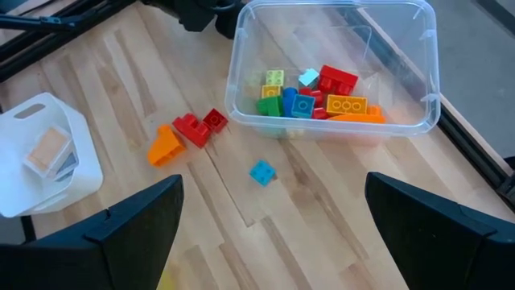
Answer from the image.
| the small blue block at (261, 172) width, estimated | 3.9 centimetres |
| estimated depth of the orange block at (164, 145) | 46.6 centimetres |
| distance from camera to the small blue block at (261, 172) | 43.8 centimetres |
